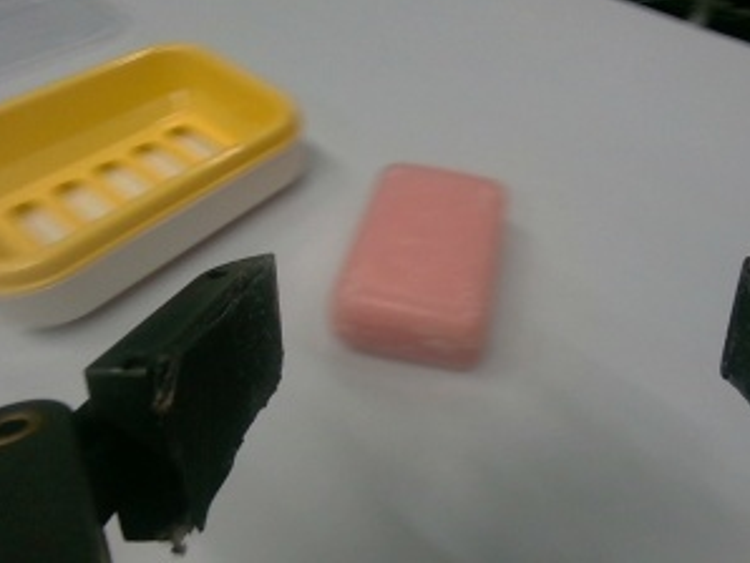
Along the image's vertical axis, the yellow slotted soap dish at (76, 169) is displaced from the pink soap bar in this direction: up.
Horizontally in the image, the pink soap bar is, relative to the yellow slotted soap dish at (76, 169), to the right.
